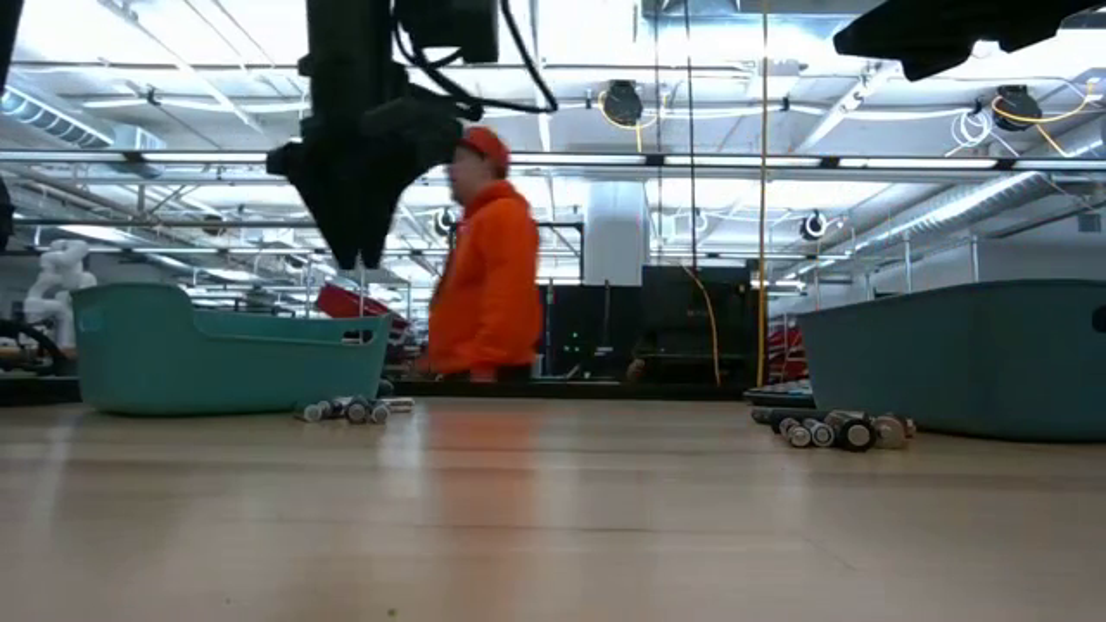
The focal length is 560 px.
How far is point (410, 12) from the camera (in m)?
0.375
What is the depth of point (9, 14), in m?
0.404
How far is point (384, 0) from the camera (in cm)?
38.8
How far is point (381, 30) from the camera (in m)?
0.385
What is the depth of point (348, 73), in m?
0.371
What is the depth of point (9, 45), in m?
0.406
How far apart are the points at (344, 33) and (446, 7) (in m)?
0.069
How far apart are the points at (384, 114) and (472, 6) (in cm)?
11.3
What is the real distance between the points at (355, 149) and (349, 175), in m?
0.046
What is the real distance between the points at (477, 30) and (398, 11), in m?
0.055
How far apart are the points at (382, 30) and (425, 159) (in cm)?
10.1
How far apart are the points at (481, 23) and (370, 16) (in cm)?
7.4
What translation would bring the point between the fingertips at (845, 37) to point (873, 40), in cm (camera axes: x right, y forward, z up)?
0.7, -1.3, -0.8
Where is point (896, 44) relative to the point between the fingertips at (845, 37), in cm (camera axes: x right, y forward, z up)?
3.1, 0.7, 0.0
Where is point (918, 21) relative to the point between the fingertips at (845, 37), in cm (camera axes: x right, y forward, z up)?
2.5, -2.2, -0.3
